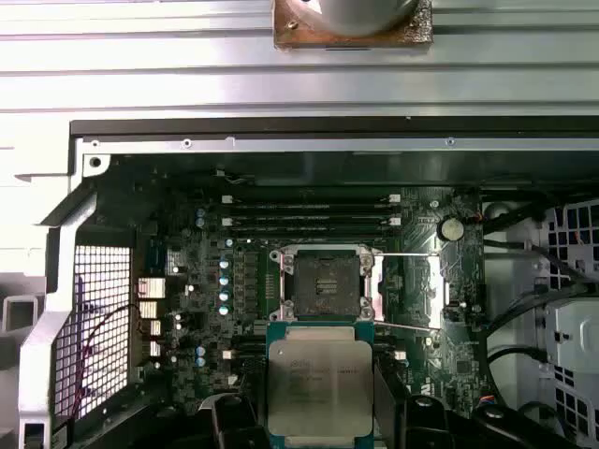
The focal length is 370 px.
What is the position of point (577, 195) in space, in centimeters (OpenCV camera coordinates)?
(23.8, -2.8, 31.3)

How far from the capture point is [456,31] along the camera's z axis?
0.36 metres

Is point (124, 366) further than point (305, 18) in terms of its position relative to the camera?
No

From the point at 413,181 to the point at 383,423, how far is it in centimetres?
23.7

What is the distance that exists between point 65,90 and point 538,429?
440mm

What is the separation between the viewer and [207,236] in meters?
0.34

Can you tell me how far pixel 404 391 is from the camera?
0.399 ft

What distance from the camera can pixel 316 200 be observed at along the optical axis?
0.34m

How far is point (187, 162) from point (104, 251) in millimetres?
89

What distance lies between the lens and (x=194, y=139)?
0.640ft

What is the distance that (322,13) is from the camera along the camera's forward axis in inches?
13.40

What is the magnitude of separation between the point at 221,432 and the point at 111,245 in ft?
0.71

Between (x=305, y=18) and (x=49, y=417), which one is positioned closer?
(x=49, y=417)

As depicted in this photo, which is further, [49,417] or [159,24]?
[159,24]

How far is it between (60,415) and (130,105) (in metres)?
0.28

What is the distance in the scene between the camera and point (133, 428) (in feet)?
0.32

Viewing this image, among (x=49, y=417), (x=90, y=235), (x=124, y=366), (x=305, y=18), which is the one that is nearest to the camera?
(x=49, y=417)

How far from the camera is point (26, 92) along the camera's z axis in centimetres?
36.5

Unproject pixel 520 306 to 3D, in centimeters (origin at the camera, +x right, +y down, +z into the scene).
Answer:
(16.9, 5.9, 27.8)

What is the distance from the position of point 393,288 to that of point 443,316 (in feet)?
0.17

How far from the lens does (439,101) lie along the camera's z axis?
1.173 ft

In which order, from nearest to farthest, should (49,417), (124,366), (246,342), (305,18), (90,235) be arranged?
(49,417), (90,235), (124,366), (246,342), (305,18)

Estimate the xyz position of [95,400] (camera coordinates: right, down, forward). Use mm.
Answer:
(-138, 118, 252)
